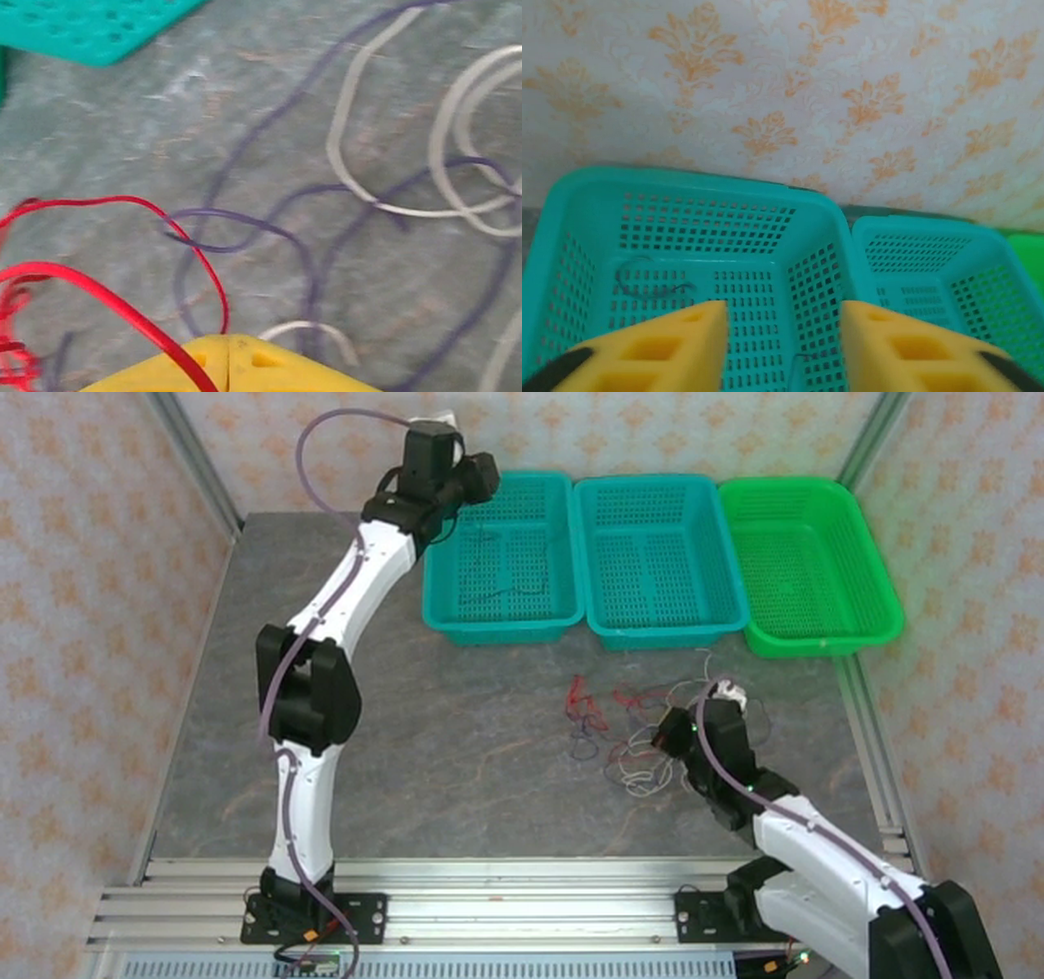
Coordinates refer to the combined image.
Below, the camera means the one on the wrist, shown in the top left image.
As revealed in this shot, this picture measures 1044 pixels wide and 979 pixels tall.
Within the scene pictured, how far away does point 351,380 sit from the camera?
7.6cm

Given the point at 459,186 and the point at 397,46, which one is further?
the point at 397,46

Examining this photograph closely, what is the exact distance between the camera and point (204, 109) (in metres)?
0.215

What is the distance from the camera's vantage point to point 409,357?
151mm

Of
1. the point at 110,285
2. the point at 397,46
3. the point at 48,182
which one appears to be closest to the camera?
the point at 397,46

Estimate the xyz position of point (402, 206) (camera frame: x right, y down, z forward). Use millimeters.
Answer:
(45, 3, 164)

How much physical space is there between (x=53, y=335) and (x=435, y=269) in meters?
0.162

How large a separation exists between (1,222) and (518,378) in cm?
23.8

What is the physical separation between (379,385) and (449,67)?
104 millimetres

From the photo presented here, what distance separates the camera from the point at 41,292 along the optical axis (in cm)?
23.1

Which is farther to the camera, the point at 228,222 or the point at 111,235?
the point at 111,235

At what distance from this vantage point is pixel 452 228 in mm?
155

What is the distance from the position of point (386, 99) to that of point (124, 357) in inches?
5.47

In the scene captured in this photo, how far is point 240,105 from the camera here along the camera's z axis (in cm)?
20.6

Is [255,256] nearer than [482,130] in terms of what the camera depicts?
No

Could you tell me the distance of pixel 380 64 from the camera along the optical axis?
181 mm

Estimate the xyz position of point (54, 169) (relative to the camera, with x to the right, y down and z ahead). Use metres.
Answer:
(-0.106, -0.013, 0.251)

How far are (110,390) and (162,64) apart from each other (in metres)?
0.189

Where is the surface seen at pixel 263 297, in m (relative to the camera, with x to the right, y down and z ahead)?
(0.001, 0.035, 0.178)

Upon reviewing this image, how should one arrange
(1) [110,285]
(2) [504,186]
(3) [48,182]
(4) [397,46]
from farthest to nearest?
(3) [48,182]
(1) [110,285]
(4) [397,46]
(2) [504,186]

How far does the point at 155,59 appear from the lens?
0.238m

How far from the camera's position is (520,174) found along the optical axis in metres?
0.150

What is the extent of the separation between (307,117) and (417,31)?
0.049 m
